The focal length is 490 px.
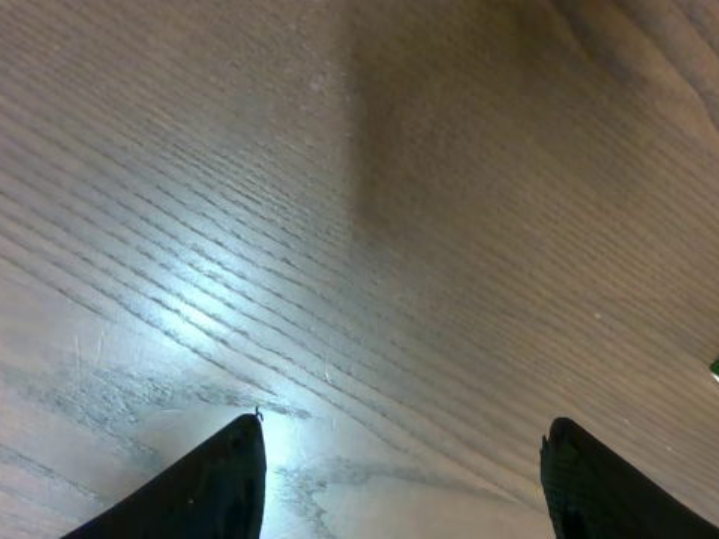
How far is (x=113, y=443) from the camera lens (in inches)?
8.28

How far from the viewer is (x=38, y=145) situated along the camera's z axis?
0.586 feet

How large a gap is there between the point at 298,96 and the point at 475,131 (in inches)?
2.62

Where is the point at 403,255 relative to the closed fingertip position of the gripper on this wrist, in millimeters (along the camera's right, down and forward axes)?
(10, -40, 99)

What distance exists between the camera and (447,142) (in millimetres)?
183

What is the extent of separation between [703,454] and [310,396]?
0.198 m

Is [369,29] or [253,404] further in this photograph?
[253,404]

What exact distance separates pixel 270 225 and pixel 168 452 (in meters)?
0.108

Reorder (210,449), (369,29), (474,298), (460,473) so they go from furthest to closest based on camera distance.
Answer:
(460,473) > (474,298) > (369,29) > (210,449)

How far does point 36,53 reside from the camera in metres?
0.171

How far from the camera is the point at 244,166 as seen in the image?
18.3cm

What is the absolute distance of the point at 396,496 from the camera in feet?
0.735

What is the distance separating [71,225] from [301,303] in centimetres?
8.8

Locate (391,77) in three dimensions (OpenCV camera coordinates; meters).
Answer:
(0.012, -0.070, 0.176)

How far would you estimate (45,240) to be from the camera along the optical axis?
187 millimetres

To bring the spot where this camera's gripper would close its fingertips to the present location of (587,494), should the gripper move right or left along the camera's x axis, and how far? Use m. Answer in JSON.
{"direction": "right", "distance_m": 0.027}

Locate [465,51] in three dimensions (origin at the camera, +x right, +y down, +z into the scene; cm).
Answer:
(3.9, -8.0, 17.4)

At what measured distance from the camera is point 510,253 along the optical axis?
0.195 metres

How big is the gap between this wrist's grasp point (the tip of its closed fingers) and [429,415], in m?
0.125

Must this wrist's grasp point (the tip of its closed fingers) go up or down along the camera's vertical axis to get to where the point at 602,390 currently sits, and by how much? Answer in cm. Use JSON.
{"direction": "down", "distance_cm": 2.2}

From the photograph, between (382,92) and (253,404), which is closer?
(382,92)

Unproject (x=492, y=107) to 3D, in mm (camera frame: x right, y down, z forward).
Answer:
(50, -61, 180)

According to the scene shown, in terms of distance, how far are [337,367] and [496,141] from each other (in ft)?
0.366

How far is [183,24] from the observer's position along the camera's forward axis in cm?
17.0

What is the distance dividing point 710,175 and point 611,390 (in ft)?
0.338

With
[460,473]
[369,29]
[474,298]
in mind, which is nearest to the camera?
[369,29]
